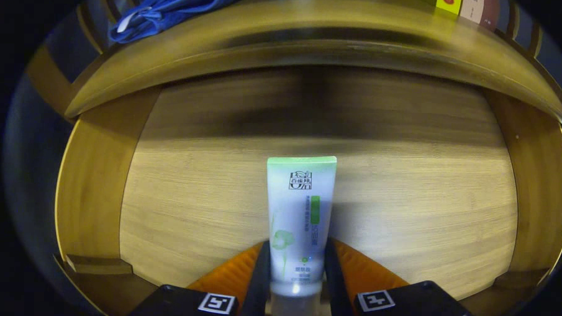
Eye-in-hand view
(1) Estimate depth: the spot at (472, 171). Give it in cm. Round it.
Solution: approx. 12 cm
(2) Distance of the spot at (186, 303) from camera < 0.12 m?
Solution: yep
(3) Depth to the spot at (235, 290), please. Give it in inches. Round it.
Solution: approx. 3 in
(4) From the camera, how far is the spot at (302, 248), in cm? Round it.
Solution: approx. 10 cm
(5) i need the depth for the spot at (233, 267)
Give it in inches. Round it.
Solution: approx. 4 in
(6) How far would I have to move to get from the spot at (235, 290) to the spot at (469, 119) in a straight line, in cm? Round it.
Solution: approx. 26 cm
